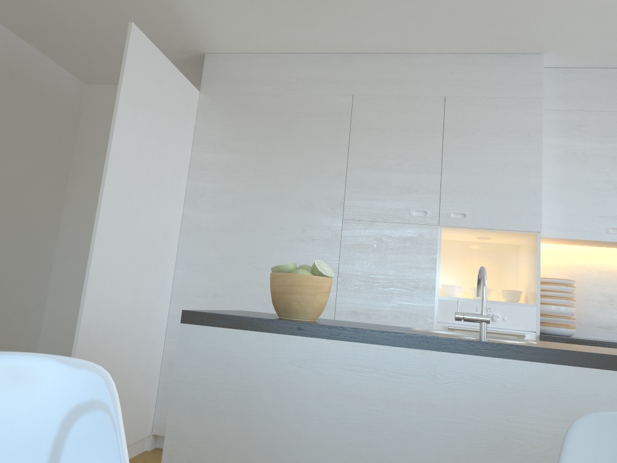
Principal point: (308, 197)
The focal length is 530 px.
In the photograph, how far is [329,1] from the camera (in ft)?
10.0

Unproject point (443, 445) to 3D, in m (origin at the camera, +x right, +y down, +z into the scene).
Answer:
(0.36, 0.66, 1.42)

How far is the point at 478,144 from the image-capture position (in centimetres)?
337

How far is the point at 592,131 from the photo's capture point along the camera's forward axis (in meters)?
3.45

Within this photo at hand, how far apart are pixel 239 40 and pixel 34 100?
68.2 inches

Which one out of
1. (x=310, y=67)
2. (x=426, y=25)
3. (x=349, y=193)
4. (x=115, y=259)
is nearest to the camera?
(x=115, y=259)

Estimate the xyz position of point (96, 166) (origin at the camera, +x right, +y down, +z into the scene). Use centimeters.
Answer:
(-180, -27, 453)

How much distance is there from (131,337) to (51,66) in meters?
2.45

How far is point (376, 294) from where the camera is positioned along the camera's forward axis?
3.29 m

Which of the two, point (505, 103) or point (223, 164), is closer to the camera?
point (505, 103)

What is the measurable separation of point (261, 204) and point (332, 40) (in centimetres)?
118

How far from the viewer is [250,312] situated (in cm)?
202

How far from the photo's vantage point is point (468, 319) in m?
1.52

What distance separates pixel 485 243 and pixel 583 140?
933mm

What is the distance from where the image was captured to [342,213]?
11.3 feet

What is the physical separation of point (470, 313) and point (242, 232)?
2.20 metres

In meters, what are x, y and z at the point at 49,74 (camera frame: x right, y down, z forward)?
(-2.06, -0.98, 4.24)

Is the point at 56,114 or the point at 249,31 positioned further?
the point at 56,114

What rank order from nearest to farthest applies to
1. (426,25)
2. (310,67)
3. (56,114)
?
(426,25), (310,67), (56,114)

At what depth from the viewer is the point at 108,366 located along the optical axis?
284 cm

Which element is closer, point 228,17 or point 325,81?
point 228,17

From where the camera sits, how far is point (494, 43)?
11.0 ft

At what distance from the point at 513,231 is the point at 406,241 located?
646 mm
